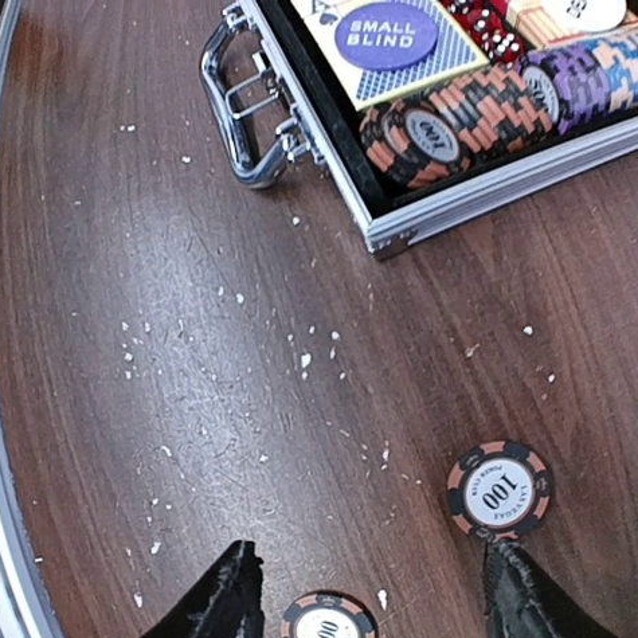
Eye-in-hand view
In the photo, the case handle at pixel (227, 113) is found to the left of the gripper.
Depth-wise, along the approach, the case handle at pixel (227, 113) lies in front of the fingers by 0.162 m.
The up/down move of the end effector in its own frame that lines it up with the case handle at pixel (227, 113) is 0.099 m up.
